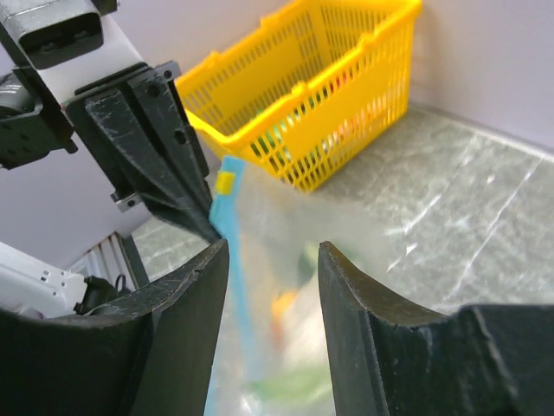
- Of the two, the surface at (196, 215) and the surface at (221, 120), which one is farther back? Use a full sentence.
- Ranking the surface at (196, 215) and the surface at (221, 120) by depth, the farther comes out as the surface at (221, 120).
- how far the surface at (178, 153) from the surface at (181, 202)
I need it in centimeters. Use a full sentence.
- Taking depth into account, the surface at (178, 153) and the surface at (181, 202) are 3.3 cm apart.
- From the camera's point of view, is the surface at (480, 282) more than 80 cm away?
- no
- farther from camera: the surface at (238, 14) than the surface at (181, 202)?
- yes
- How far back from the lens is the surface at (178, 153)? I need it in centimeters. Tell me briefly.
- The surface at (178, 153) sits 22.7 cm from the camera.
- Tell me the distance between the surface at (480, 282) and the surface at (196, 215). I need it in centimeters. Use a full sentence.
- A straight line from the surface at (480, 282) to the surface at (196, 215) would be 45.1 cm long.
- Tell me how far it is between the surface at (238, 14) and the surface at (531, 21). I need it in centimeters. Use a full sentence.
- The straight-line distance between the surface at (238, 14) and the surface at (531, 21) is 55.6 cm.
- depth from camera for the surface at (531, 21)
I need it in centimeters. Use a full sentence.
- From the lens, the surface at (531, 21) is about 48.8 cm away.
